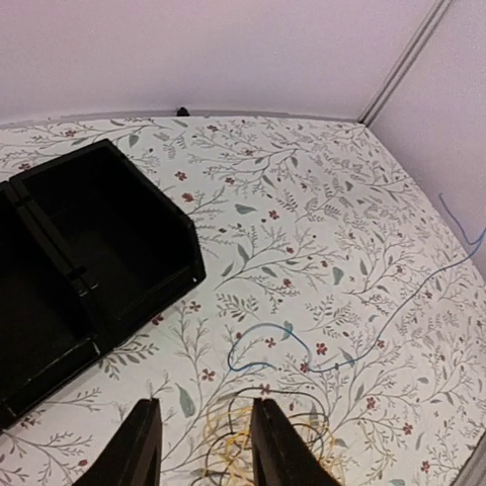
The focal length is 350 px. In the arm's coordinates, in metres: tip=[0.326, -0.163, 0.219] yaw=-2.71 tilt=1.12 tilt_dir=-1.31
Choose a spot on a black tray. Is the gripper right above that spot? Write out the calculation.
Black tray: at (124, 237)
Going straight down, the gripper lands at: (124, 442)
Offset right in the image ~ -0.024 m
Offset up in the image ~ 0.216 m
Image right, in the arm's axes = (cos(yaw), sin(yaw)) = (cos(-2.71), sin(-2.71)) = (-0.908, -0.418)
Image up, in the arm's axes = (-sin(yaw), cos(yaw)) = (0.418, -0.908)
Move = offset right * image right + offset up * image up = -0.024 * (-0.908, -0.418) + 0.216 * (0.418, -0.908) = (0.112, -0.186) m
New position = tip + move = (0.326, -0.163) + (0.112, -0.186) = (0.438, -0.349) m
Length of the move = sqrt(0.112**2 + (-0.186)**2) = 0.217 m
Lined up (within 0.02 m)? 0.217 >= 0.02, so no
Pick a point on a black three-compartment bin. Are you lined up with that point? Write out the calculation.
Black three-compartment bin: at (29, 278)
Going straight down, the gripper lands at: (124, 442)
Offset right in the image ~ -0.114 m
Offset up in the image ~ 0.143 m
Image right, in the arm's axes = (cos(yaw), sin(yaw)) = (cos(-2.71), sin(-2.71)) = (-0.908, -0.418)
Image up, in the arm's axes = (-sin(yaw), cos(yaw)) = (0.418, -0.908)
Move = offset right * image right + offset up * image up = -0.114 * (-0.908, -0.418) + 0.143 * (0.418, -0.908) = (0.163, -0.082) m
New position = tip + move = (0.326, -0.163) + (0.163, -0.082) = (0.489, -0.245) m
Length of the move = sqrt(0.163**2 + (-0.082)**2) = 0.182 m
Lined up (within 0.02 m)? 0.182 >= 0.02, so no
